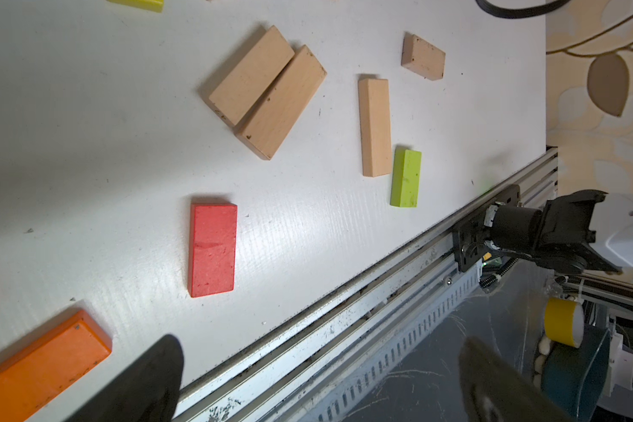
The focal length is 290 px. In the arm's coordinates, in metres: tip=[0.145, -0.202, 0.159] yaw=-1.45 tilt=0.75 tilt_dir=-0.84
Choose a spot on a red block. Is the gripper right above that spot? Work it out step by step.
Red block: pixel (213, 218)
Where the gripper would land: (208, 256)
Gap right in the image ≈ 0.004 m
Gap up in the image ≈ 0.024 m
Image right, in the arm's axes = (cos(yaw), sin(yaw)) = (cos(-1.45), sin(-1.45)) = (0.121, -0.993)
Image up, in the arm's axes = (-sin(yaw), cos(yaw)) = (0.993, 0.121)
Move = gap right × image right + gap up × image up = 0.004 × (0.121, -0.993) + 0.024 × (0.993, 0.121) = (0.024, -0.001) m
Target = tip + move = (0.145, -0.202) + (0.024, -0.001) = (0.169, -0.203) m
Distance to move = √(0.024² + (-0.001)²) = 0.024 m
Lined up (within 0.02 m)? 0.024 ≥ 0.02, so no
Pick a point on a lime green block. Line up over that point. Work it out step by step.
Lime green block: pixel (406, 158)
Where the gripper would land: (208, 256)
Gap right in the image ≈ 0.206 m
Gap up in the image ≈ 0.066 m
Image right, in the arm's axes = (cos(yaw), sin(yaw)) = (cos(-1.45), sin(-1.45)) = (0.121, -0.993)
Image up, in the arm's axes = (-sin(yaw), cos(yaw)) = (0.993, 0.121)
Move = gap right × image right + gap up × image up = 0.206 × (0.121, -0.993) + 0.066 × (0.993, 0.121) = (0.090, -0.197) m
Target = tip + move = (0.145, -0.202) + (0.090, -0.197) = (0.235, -0.399) m
Distance to move = √(0.090² + (-0.197)²) = 0.217 m
Already lined up (within 0.02 m)? 0.217 ≥ 0.02, so no
